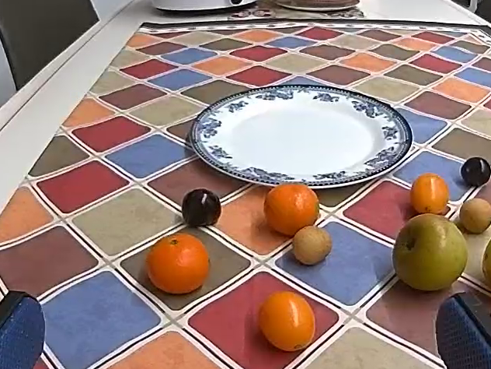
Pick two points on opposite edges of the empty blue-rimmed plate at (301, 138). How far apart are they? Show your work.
Actual span ≈ 21.8 cm
Edges: (192, 124), (411, 144)
Span in pixels = sqrt((411 - 192)^2 + (144 - 124)^2) = 220 px
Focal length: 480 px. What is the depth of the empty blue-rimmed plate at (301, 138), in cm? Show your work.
Distance = focal length * actual span / span in pixels = 480 * 21.8 / 220 = 47.6 cm
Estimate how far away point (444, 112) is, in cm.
52.6
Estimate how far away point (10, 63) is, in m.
0.894
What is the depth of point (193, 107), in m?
0.554
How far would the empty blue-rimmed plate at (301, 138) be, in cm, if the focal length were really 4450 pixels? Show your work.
Distance = focal length * actual span / span in pixels = 4450 * 21.8 / 220 = 441.0 cm
